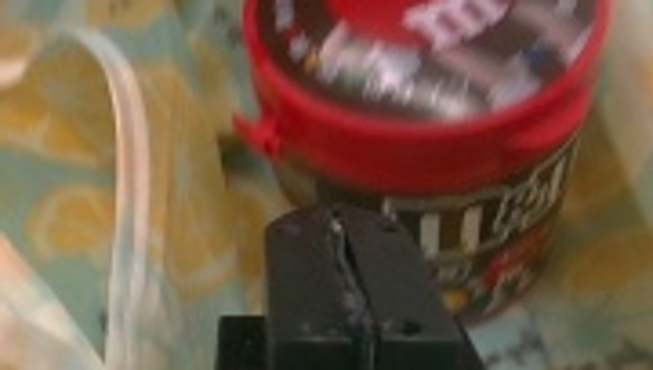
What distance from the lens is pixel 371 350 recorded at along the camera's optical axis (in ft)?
0.254

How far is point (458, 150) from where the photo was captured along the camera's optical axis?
128 mm

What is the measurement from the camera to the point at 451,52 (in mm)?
131

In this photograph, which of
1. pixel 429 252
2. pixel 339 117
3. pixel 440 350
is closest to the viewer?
pixel 440 350

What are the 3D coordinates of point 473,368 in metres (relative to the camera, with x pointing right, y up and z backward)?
(0.015, -0.019, -0.082)

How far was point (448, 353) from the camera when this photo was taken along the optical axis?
3.05 inches

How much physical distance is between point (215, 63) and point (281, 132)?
8.1cm

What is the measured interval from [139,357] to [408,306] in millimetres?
95

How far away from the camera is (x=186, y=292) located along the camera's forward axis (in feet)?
0.581

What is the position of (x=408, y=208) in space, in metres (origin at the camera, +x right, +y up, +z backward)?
(0.014, -0.004, -0.139)

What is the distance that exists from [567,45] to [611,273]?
66mm

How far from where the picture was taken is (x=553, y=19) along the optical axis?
0.441ft

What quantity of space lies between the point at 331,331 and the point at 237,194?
0.129 meters

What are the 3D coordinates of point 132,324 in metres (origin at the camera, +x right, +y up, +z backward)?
(-0.041, -0.030, -0.164)

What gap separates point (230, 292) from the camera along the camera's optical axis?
18.6cm

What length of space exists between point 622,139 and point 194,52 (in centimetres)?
10.7

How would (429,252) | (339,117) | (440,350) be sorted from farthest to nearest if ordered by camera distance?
(429,252) → (339,117) → (440,350)

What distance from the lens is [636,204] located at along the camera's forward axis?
17.4cm

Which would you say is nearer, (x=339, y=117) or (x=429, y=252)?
(x=339, y=117)

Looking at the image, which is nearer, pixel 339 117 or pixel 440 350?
pixel 440 350

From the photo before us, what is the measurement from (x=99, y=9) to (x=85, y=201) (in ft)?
0.166

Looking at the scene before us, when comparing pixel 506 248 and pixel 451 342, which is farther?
pixel 506 248

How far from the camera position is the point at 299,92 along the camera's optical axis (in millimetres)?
131
